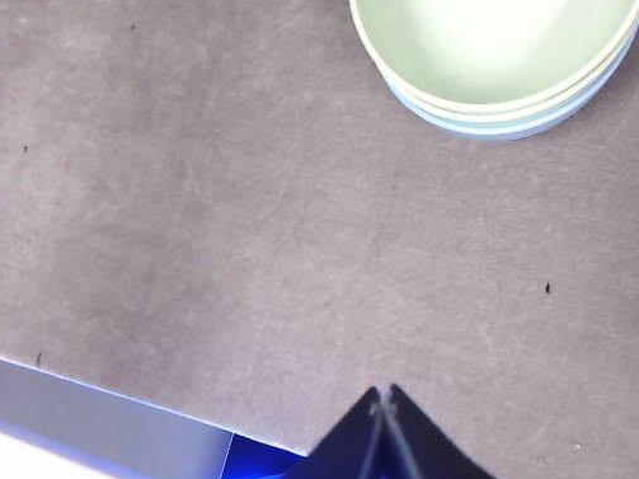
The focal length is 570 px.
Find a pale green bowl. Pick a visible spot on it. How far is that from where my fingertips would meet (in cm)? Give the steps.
Where the fingertips would meet: at (384, 400), depth ≈ 13.4 cm
Pale green bowl: at (466, 50), depth ≈ 34.1 cm
Ahead = object depth − fingertip depth = 34.1 − 13.4 = 20.7 cm
Right of the fingertips ≈ 4.9 cm
Down from the fingertips ≈ -16.9 cm
Straight-line distance = √(ahead² + right² + down²) = √(20.7² + 4.9² + (-16.9)²) = 27.2 cm
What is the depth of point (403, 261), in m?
0.346
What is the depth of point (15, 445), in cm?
40.7
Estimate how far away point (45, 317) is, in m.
0.410
